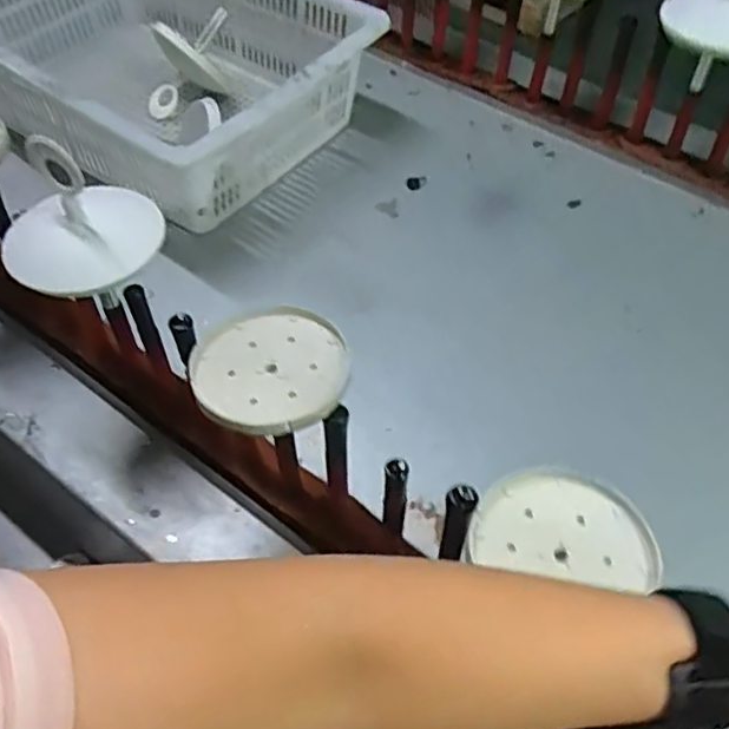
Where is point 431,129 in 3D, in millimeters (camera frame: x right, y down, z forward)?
(89, -311, 1026)

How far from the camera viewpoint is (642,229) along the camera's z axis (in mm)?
883

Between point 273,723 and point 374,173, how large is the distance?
0.799 meters

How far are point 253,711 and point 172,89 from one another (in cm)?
92.9

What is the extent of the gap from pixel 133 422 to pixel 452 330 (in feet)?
1.138

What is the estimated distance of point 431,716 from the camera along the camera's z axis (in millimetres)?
282

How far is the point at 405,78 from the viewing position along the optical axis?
110.4 centimetres

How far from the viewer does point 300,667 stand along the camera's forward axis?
0.260 meters

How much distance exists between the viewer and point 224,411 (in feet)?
1.644

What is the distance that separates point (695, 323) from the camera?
78.8 centimetres

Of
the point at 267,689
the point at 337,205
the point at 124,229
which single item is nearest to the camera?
the point at 267,689

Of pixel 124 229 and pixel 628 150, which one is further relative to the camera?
pixel 628 150

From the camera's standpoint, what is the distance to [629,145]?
972 millimetres

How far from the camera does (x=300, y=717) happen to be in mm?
262

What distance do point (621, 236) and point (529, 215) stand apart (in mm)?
108

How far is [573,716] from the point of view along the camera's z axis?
0.974 feet

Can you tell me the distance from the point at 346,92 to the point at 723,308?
1.694ft

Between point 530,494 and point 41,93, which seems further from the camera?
point 41,93

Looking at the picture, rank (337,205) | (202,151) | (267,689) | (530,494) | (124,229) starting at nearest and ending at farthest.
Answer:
(267,689) → (530,494) → (124,229) → (202,151) → (337,205)

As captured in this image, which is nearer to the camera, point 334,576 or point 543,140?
point 334,576

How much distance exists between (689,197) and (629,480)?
1.281 feet

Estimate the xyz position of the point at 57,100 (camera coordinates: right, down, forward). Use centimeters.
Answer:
(-32.6, -27.8, 81.6)

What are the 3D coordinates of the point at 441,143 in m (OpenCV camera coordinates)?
(0.100, -0.286, 1.001)
